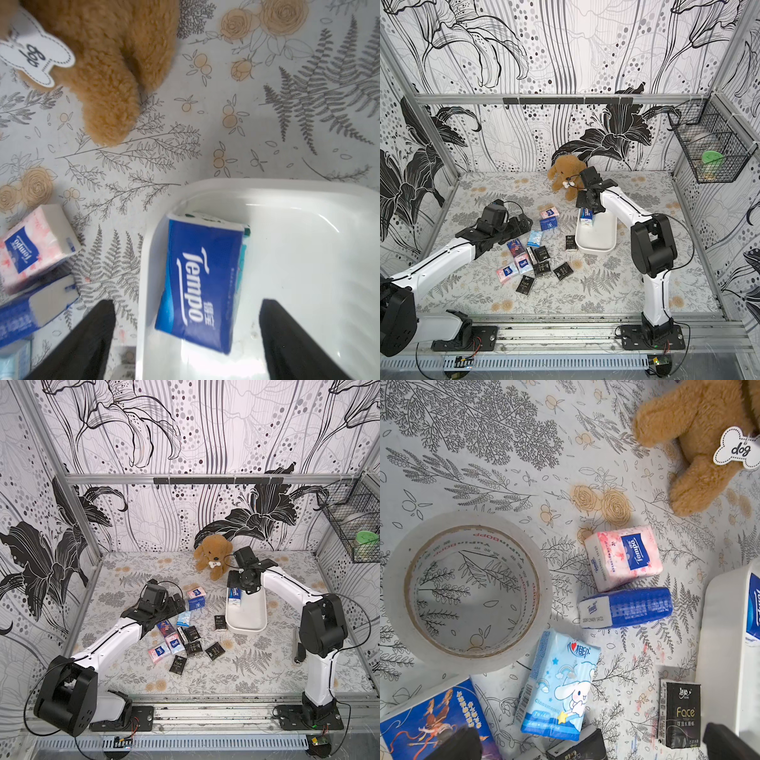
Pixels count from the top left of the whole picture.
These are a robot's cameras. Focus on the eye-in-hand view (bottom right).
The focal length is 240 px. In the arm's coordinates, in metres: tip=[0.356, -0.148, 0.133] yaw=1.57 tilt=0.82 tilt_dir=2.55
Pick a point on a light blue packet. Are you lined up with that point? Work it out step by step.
Light blue packet: pixel (559, 684)
Where the gripper would land if lowered vertically: (511, 689)
Offset right in the picture ≈ 0.029 m
Offset up in the picture ≈ 0.005 m
Picture right, in the arm's axes = (cos(yaw), sin(yaw)) = (cos(1.57), sin(1.57)) = (0.001, 1.000)
Picture up, in the arm's axes = (-sin(yaw), cos(yaw)) = (-1.000, 0.001)
Move = offset right · picture right + offset up · picture up = 0.029 · (0.001, 1.000) + 0.005 · (-1.000, 0.001) = (-0.005, 0.029) m
Goal = tip + move = (0.356, -0.148) + (-0.005, 0.029) = (0.351, -0.119) m
Distance to move = √((-0.005)² + 0.029²) = 0.029 m
Lined up (within 0.02 m)? 0.029 ≥ 0.02, so no
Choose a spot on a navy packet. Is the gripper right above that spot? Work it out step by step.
Navy packet: pixel (626, 607)
Where the gripper would land if lowered vertically: (511, 689)
Offset right in the picture ≈ 0.079 m
Offset up in the picture ≈ 0.062 m
Picture right, in the arm's axes = (cos(yaw), sin(yaw)) = (cos(1.57), sin(1.57)) = (0.001, 1.000)
Picture up, in the arm's axes = (-sin(yaw), cos(yaw)) = (-1.000, 0.001)
Move = offset right · picture right + offset up · picture up = 0.079 · (0.001, 1.000) + 0.062 · (-1.000, 0.001) = (-0.062, 0.079) m
Goal = tip + move = (0.356, -0.148) + (-0.062, 0.079) = (0.294, -0.069) m
Distance to move = √((-0.062)² + 0.079²) = 0.100 m
Lined up (within 0.02 m)? 0.100 ≥ 0.02, so no
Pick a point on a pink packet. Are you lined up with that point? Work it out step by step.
Pink packet: pixel (623, 558)
Where the gripper would land if lowered vertically: (511, 689)
Offset right in the picture ≈ 0.094 m
Offset up in the picture ≈ 0.111 m
Picture right, in the arm's axes = (cos(yaw), sin(yaw)) = (cos(1.57), sin(1.57)) = (0.001, 1.000)
Picture up, in the arm's axes = (-sin(yaw), cos(yaw)) = (-1.000, 0.001)
Move = offset right · picture right + offset up · picture up = 0.094 · (0.001, 1.000) + 0.111 · (-1.000, 0.001) = (-0.111, 0.094) m
Goal = tip + move = (0.356, -0.148) + (-0.111, 0.094) = (0.245, -0.054) m
Distance to move = √((-0.111)² + 0.094²) = 0.145 m
Lined up (within 0.02 m)? 0.145 ≥ 0.02, so no
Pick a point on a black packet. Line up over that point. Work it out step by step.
Black packet: pixel (681, 713)
Where the gripper would land if lowered vertically: (511, 689)
Offset right in the picture ≈ 0.172 m
Offset up in the picture ≈ -0.033 m
Picture right, in the arm's axes = (cos(yaw), sin(yaw)) = (cos(1.57), sin(1.57)) = (0.001, 1.000)
Picture up, in the arm's axes = (-sin(yaw), cos(yaw)) = (-1.000, 0.001)
Move = offset right · picture right + offset up · picture up = 0.172 · (0.001, 1.000) + (-0.033) · (-1.000, 0.001) = (0.033, 0.172) m
Goal = tip + move = (0.356, -0.148) + (0.033, 0.172) = (0.389, 0.024) m
Distance to move = √(0.033² + 0.172²) = 0.175 m
Lined up before moving (within 0.02 m)? 0.175 ≥ 0.02, so no
